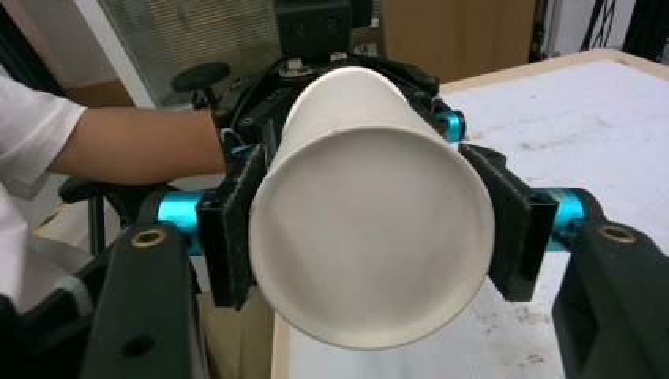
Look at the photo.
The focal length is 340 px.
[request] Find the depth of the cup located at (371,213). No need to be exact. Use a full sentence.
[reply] The cup located at (371,213) is at a depth of 3 in.
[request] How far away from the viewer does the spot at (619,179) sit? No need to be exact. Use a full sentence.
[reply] The camera sees the spot at (619,179) at a depth of 13 in.
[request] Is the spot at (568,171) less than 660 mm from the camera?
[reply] yes
